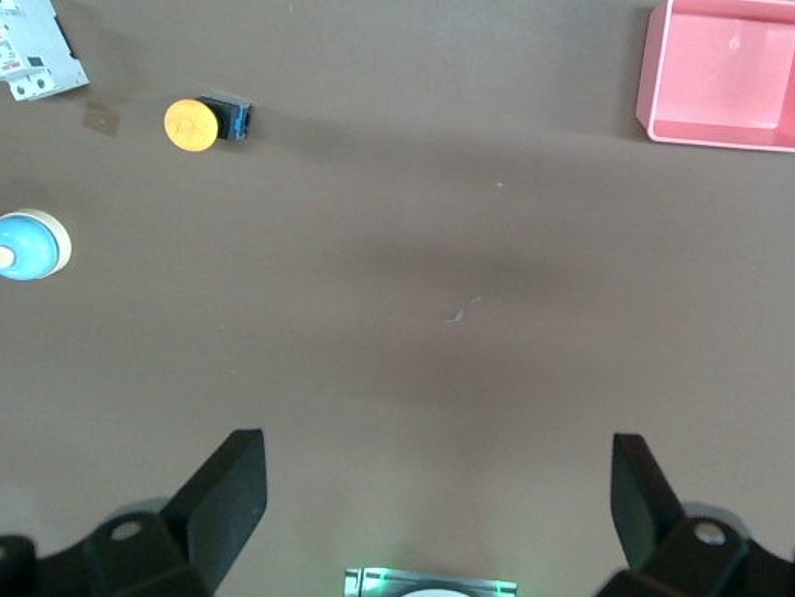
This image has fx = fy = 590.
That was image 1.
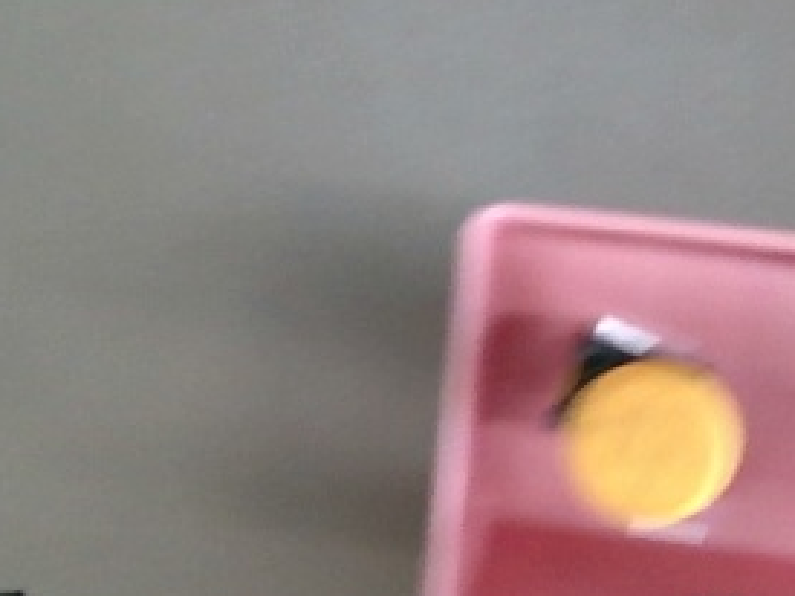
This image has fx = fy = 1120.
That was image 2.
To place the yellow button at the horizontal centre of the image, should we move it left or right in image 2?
left
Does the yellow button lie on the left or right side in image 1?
left
